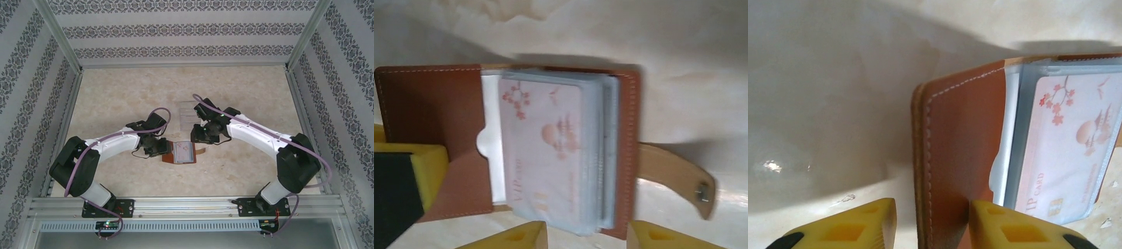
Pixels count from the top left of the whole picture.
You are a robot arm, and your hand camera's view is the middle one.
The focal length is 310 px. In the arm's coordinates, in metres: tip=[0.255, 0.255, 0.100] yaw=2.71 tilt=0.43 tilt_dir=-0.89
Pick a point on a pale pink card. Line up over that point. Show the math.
Pale pink card: at (550, 155)
Going straight down, the gripper lands at: (646, 143)
Gap right in the image ≈ -0.054 m
Gap up in the image ≈ -0.009 m
Image right, in the arm's axes = (cos(yaw), sin(yaw)) = (cos(2.71), sin(2.71)) = (-0.908, 0.418)
Image up, in the arm's axes = (-sin(yaw), cos(yaw)) = (-0.418, -0.908)
Move = gap right × image right + gap up × image up = -0.054 × (-0.908, 0.418) + (-0.009) × (-0.418, -0.908) = (0.053, -0.014) m
New position = tip + move = (0.255, 0.255) + (0.053, -0.014) = (0.308, 0.241) m
Distance to move = √(0.053² + (-0.014)²) = 0.055 m
Already lined up (within 0.02 m)? 0.055 ≥ 0.02, so no
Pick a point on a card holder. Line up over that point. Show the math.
Card holder: at (430, 117)
Going straight down, the gripper lands at: (646, 143)
Gap right in the image ≈ -0.126 m
Gap up in the image ≈ 0.013 m
Image right, in the arm's axes = (cos(yaw), sin(yaw)) = (cos(2.71), sin(2.71)) = (-0.908, 0.418)
Image up, in the arm's axes = (-sin(yaw), cos(yaw)) = (-0.418, -0.908)
Move = gap right × image right + gap up × image up = -0.126 × (-0.908, 0.418) + 0.013 × (-0.418, -0.908) = (0.109, -0.064) m
New position = tip + move = (0.255, 0.255) + (0.109, -0.064) = (0.364, 0.191) m
Distance to move = √(0.109² + (-0.064)²) = 0.126 m
Already lined up (within 0.02 m)? 0.126 ≥ 0.02, so no
